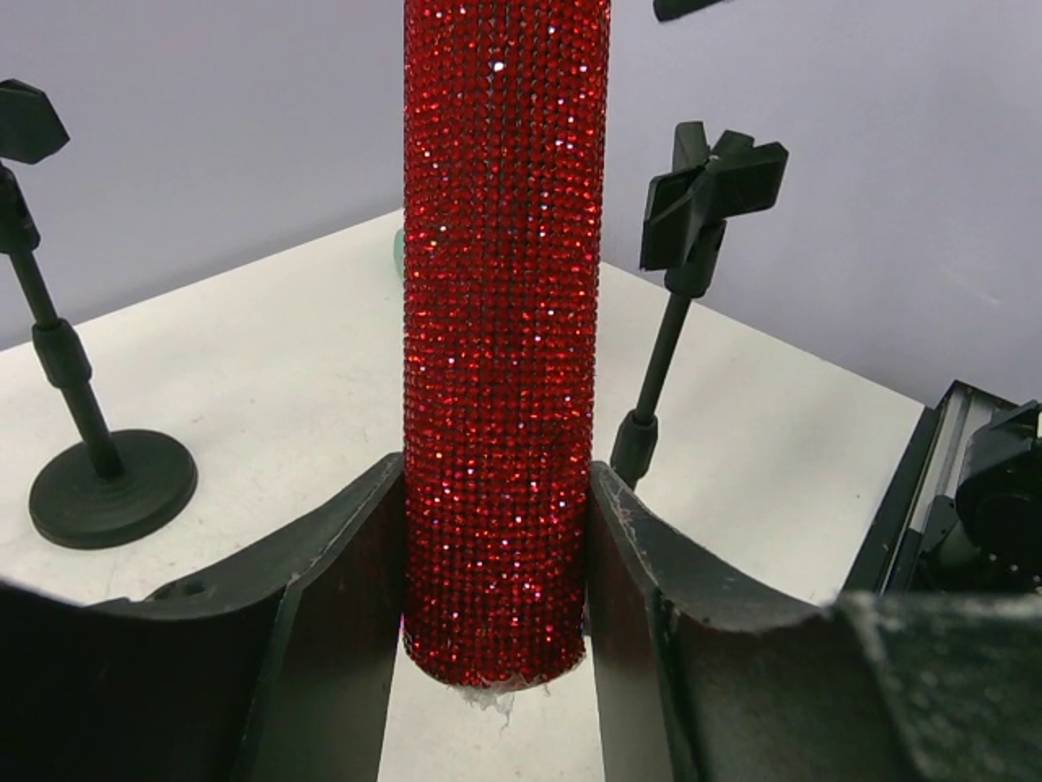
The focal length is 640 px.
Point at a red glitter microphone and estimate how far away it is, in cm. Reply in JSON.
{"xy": [508, 74], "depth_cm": 10.3}
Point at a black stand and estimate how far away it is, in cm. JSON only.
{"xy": [106, 492], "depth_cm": 45.6}
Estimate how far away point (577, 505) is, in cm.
12.2
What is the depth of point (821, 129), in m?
0.67
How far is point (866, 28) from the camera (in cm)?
61.2
